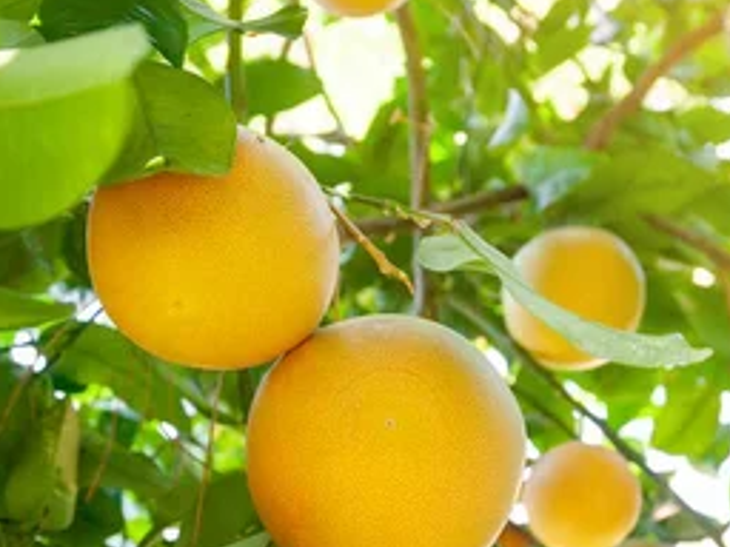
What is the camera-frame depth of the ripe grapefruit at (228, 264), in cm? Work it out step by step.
Opposite edges: (84, 249), (340, 249)
True span across the line of sight ≈ 12.1 cm
Span in pixels = 340 - 84 = 256 px
Focal length ≈ 1360 px
Depth = focal length * true span / span in pixels = 1360 * 12.1 / 256 = 64.3 cm
